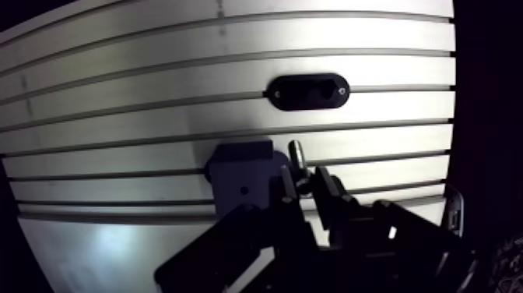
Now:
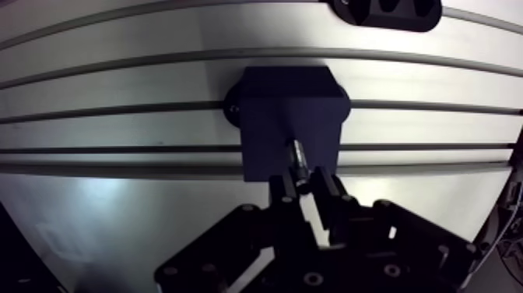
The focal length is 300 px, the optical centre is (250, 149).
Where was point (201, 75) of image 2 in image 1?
[188, 151]
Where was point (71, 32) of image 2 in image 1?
[99, 118]
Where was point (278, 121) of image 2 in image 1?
[233, 178]
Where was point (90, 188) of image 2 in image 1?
[107, 232]
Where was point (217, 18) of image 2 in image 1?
[197, 112]
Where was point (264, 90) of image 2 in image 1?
[225, 159]
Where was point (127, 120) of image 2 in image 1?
[138, 182]
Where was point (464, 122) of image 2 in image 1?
[389, 168]
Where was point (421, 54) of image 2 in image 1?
[342, 122]
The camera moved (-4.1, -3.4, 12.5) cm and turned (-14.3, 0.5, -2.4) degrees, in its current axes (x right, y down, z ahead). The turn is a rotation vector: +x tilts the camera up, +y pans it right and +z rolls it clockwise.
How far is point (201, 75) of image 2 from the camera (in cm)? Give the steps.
Same point in image 1: (188, 151)
Lens distortion: small
With the camera's turn undone = (188, 151) rotated by (14.3, -0.5, 2.4) degrees = (185, 72)
Disparity in x = 185 − 201 = -16 px
Pixels from centre = 185 − 250 = -65 px
Depth = (focal length × move right − pixels from centre × move ahead) / disparity = (300 × (-4.1) − (-65) × 12.5) / (-16) = (-1230 − (-812.5)) / (-16) = -417.5 / (-16) = 26.1 cm
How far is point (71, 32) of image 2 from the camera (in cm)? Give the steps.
Same point in image 1: (99, 118)
Lens distortion: too large to triangulate
Depth by eye ≈ 24.1 cm
